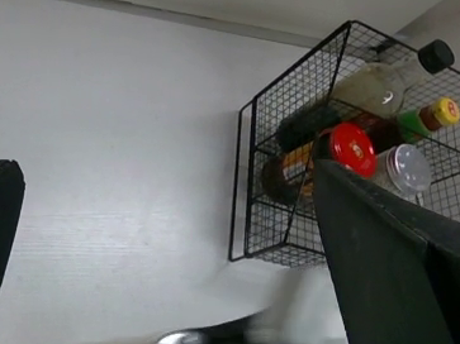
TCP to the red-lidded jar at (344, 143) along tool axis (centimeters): 23.7
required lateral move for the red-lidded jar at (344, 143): right
